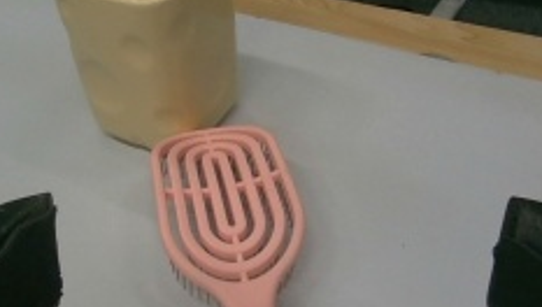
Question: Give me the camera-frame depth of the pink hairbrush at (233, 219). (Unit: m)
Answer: 0.251 m.

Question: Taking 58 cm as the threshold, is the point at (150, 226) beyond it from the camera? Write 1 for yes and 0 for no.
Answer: 0

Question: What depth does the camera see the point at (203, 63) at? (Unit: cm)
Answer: 29.9 cm.

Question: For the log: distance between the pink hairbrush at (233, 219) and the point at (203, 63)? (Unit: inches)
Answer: 4.0 in.

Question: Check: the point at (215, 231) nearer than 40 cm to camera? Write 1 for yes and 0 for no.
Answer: 1

